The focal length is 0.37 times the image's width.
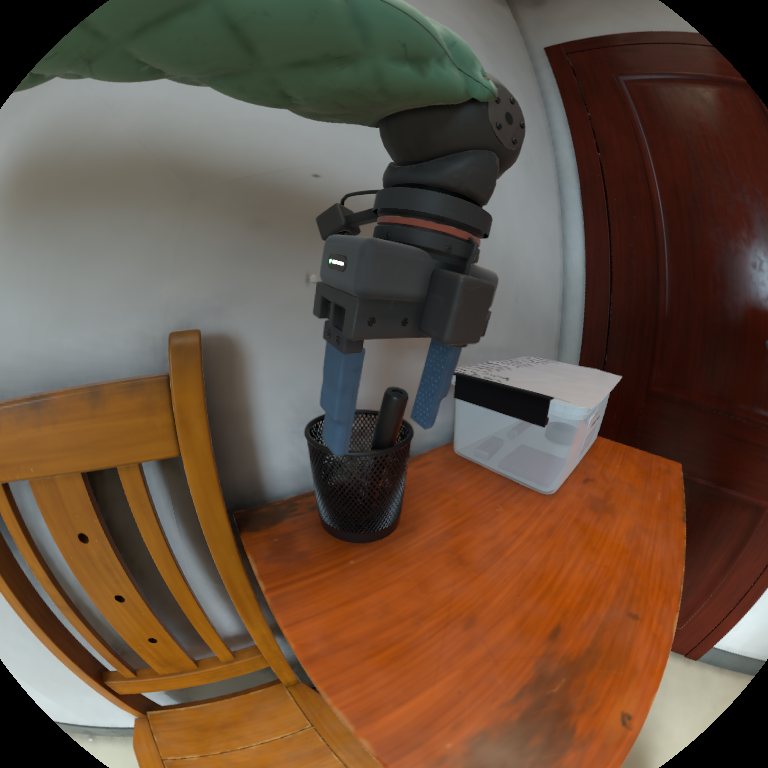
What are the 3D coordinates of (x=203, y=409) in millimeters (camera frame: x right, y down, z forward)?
(-134, 19, 182)

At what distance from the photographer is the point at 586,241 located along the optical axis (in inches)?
23.20

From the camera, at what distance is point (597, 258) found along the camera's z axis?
0.577 metres

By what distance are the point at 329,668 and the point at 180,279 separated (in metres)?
0.305

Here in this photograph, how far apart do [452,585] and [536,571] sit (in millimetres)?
75

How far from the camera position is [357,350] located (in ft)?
0.483

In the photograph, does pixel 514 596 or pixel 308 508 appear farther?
pixel 308 508

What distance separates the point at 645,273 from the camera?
47.4 cm

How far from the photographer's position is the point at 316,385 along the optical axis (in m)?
0.294

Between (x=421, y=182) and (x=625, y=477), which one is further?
(x=625, y=477)

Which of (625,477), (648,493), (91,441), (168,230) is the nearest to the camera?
(91,441)

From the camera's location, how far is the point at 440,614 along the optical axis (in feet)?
0.497

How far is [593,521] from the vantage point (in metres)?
0.224

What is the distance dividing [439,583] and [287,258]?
12.29 inches

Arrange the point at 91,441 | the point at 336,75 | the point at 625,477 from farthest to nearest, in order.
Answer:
1. the point at 625,477
2. the point at 91,441
3. the point at 336,75

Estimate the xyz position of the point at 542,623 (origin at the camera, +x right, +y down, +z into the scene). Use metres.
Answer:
(0.112, 0.170, 0.128)

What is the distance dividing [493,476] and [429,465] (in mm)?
86

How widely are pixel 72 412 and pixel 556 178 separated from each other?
3.635ft

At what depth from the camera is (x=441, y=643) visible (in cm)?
12.7

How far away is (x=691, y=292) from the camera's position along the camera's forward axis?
0.378 m

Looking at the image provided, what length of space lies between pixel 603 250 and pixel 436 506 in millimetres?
787

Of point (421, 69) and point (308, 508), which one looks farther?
point (308, 508)

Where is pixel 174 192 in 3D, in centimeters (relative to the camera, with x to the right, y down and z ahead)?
(-18.1, -16.6, 15.9)
